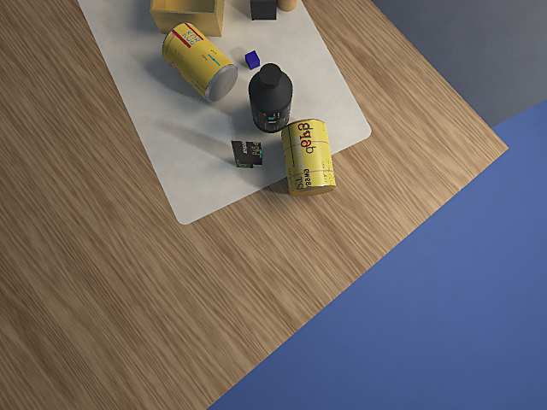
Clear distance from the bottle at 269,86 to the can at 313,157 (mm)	12
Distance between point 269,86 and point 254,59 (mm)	159
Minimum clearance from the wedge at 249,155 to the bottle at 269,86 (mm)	46
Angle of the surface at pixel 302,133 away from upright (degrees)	77
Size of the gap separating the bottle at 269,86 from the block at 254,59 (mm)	60
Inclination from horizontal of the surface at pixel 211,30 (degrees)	90
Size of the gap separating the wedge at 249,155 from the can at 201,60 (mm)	98
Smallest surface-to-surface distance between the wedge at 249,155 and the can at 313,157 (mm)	35
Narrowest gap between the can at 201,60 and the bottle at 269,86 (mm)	49
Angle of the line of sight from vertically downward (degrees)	7
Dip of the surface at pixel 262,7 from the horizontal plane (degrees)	90
